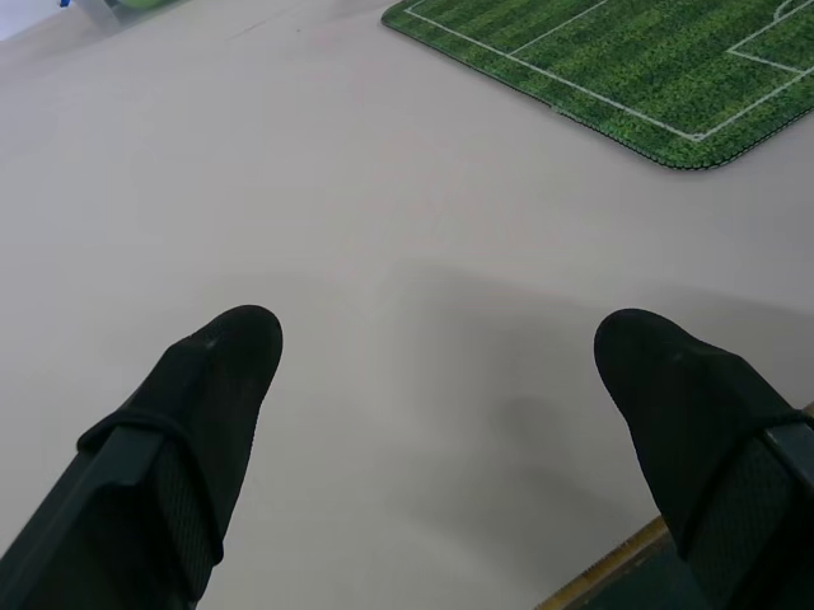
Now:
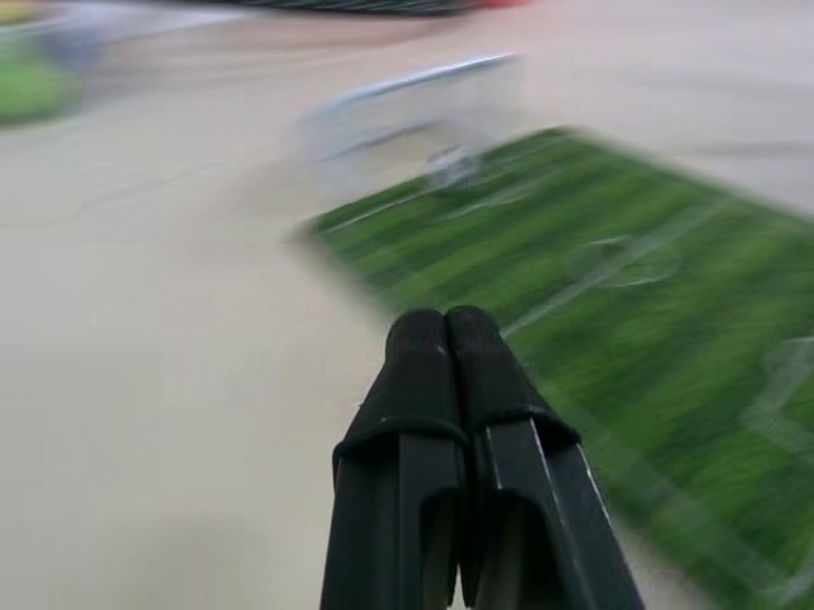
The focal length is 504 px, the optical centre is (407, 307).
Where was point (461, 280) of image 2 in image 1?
[525, 28]
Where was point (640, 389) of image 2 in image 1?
[659, 58]
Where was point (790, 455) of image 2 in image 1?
[776, 68]
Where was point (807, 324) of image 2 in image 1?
out of view
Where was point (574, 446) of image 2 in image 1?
on the gripper
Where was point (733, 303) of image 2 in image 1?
out of view
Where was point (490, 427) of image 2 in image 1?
on the gripper
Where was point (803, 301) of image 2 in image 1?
out of view
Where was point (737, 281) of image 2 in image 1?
out of view
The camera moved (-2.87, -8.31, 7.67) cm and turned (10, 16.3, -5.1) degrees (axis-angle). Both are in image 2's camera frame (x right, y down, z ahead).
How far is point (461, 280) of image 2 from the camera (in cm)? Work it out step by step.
Match in image 1: (525, 28)
Lens distortion: small
With the camera's turn undone = (525, 28) rotated by (-10, -16.3, 5.1) degrees = (394, 144)
Parallax in y = 144 - 280 = -136 px
Pixels from centre = 144 - 307 = -163 px
Depth = (focal length · move down - pixels from centre · move ahead) / parallax = (504 · (-8.31) - (-163) · 7.67) / (-136) = (-4188.24 - (-1250.21)) / (-136) = -2938.03 / (-136) = 21.6 cm
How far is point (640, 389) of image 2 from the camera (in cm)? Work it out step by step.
Match in image 1: (659, 58)
Lens distortion: small
With the camera's turn undone = (659, 58) rotated by (-10, -16.3, 5.1) degrees = (503, 191)
Parallax in y = 191 - 389 = -198 px
Pixels from centre = 191 - 307 = -116 px
Depth = (focal length · move down - pixels from centre · move ahead) / parallax = (504 · (-8.31) - (-116) · 7.67) / (-198) = (-4188.24 - (-889.72)) / (-198) = -3298.52 / (-198) = 16.7 cm
